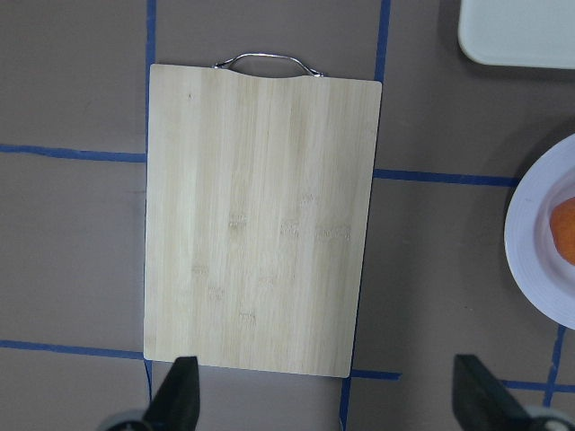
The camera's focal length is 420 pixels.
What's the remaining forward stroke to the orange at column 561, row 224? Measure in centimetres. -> 27.2 centimetres
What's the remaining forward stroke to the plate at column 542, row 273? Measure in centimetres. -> 29.1 centimetres
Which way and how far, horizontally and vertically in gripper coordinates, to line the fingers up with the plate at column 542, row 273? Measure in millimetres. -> Right by 259 millimetres, down by 37 millimetres
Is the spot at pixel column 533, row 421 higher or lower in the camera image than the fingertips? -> Lower
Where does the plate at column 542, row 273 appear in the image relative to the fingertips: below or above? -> Above
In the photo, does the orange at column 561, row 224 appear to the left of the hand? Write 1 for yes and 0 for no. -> 0
